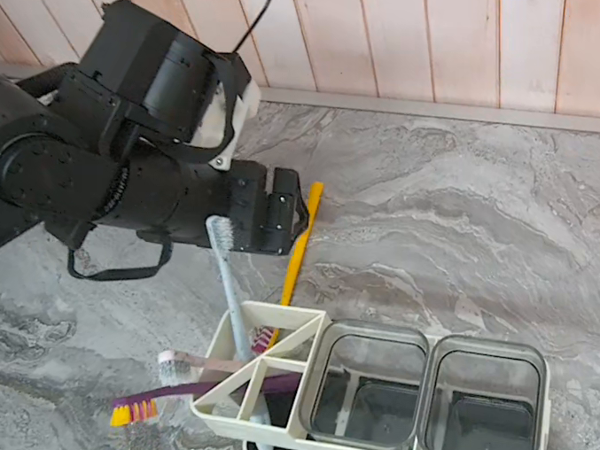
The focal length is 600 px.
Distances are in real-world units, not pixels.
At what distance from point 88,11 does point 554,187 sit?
595 mm

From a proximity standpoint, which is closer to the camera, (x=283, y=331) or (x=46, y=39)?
(x=283, y=331)

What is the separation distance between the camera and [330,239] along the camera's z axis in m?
0.612

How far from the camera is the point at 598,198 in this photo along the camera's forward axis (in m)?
0.543

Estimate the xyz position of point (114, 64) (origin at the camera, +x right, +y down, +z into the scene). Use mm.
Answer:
(-94, -83, 372)

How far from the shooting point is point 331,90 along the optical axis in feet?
2.459

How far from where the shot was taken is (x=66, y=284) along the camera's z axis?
2.214 feet

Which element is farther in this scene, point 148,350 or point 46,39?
point 46,39

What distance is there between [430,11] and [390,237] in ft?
0.733

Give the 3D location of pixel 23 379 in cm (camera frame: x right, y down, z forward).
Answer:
(-23.3, 13.1, 62.3)

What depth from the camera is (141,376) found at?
1.931 feet

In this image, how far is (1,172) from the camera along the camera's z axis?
338 mm

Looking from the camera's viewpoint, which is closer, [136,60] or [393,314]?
[136,60]

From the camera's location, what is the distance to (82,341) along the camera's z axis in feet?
2.062

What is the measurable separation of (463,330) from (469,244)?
8.7 cm

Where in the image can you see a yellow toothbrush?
(294, 263)

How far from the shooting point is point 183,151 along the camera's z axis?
404mm

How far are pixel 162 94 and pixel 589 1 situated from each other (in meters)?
0.390
